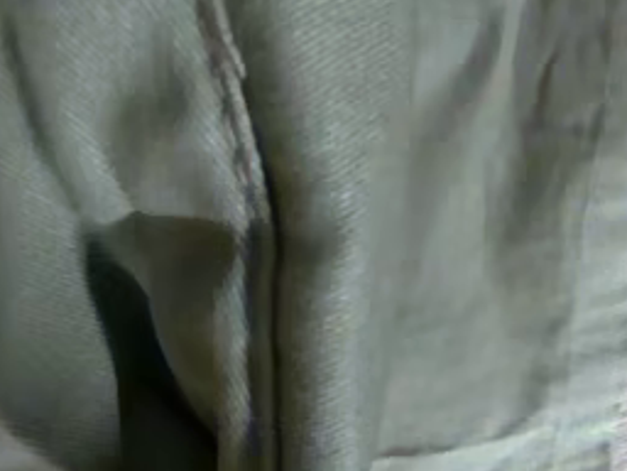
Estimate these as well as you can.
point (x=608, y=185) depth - 8.8in
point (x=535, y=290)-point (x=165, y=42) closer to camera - point (x=165, y=42)
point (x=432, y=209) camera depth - 8.2in
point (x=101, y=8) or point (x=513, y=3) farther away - point (x=513, y=3)
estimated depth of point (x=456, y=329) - 8.9in
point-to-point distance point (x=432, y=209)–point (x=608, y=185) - 2.1in
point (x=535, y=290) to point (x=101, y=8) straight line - 5.5in
